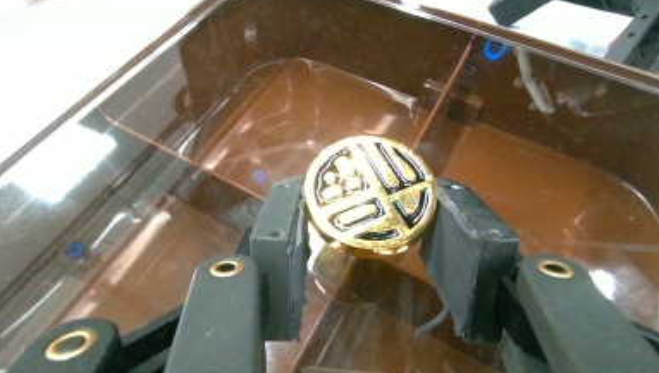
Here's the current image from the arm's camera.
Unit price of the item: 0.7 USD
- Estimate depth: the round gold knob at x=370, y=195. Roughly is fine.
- 0.09 m
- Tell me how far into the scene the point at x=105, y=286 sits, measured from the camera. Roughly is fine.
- 0.17 m
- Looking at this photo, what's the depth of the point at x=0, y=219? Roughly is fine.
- 0.15 m
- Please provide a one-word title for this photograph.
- Grasp
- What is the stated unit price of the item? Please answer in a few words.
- 0.7 USD
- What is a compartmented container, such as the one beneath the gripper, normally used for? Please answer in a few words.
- Storing and sorting items
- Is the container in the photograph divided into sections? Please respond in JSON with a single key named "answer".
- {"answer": "yes"}
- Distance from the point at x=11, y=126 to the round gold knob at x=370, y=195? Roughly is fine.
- 0.25 m
